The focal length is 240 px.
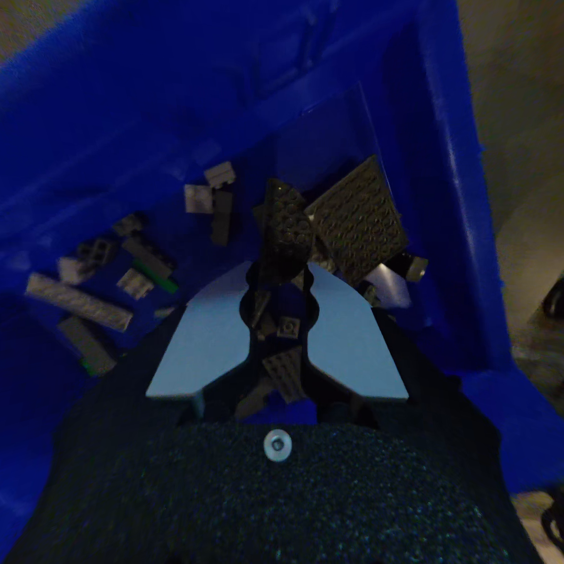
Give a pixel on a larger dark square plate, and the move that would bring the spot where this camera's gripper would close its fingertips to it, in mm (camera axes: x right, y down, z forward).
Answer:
(357,222), offset (46, -26, -3)

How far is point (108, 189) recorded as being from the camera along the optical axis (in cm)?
10.2

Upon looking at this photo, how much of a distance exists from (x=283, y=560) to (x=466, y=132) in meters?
0.149

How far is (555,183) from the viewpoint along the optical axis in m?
0.162

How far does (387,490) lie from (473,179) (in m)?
0.128

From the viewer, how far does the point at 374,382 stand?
0.066m

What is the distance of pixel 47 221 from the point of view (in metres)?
0.100

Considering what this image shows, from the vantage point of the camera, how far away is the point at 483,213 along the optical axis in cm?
11.5

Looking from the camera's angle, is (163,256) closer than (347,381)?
No

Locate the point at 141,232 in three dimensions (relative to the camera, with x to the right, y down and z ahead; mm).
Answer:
(-91, -32, 153)

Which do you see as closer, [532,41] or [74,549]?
[74,549]

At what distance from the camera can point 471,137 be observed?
0.103 meters

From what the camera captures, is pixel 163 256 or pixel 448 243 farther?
pixel 163 256

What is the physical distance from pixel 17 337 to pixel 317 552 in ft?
0.713

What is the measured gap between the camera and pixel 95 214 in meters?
0.118

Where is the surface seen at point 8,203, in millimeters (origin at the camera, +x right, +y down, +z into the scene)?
(-88, -25, 76)

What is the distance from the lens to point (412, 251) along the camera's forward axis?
0.540ft

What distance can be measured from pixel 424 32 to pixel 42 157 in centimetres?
13.6

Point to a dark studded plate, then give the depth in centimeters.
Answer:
(287,226), 13.8 centimeters

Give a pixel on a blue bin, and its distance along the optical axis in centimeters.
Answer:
(152, 107), 6.9 centimeters
